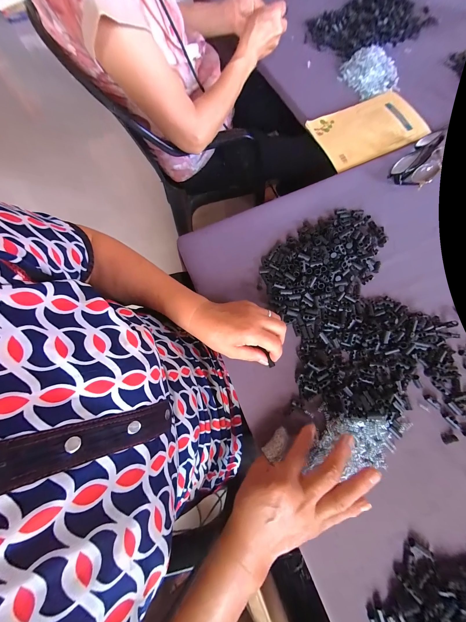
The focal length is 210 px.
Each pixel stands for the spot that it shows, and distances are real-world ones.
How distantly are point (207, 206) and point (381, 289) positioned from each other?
60.6 cm

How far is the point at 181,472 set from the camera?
0.244 metres

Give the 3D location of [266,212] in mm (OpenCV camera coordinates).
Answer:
(59, -174, 375)

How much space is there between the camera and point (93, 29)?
303 mm

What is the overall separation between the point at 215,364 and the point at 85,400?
0.683 feet

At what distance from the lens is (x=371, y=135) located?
0.430 metres

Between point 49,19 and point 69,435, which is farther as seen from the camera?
point 49,19

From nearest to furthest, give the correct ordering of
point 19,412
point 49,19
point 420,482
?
point 19,412 < point 420,482 < point 49,19

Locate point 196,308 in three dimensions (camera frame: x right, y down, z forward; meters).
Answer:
(-0.050, -0.003, 0.294)

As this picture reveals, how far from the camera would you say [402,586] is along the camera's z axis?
23.9 cm

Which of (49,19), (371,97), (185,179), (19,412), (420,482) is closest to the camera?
(19,412)

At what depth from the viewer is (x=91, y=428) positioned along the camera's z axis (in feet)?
0.556

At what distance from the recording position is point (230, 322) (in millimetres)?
273

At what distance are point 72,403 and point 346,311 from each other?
343mm

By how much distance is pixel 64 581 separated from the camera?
132 millimetres

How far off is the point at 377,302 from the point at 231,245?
9.89 inches

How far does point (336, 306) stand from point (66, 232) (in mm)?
378

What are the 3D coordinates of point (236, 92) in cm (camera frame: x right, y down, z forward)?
(0.6, -46.6, 45.3)

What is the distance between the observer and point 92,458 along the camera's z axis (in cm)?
16.3

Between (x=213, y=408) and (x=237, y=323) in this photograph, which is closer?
(x=237, y=323)

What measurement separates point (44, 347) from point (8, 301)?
0.040 m

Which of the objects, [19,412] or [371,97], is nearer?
[19,412]

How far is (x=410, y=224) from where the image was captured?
15.00 inches
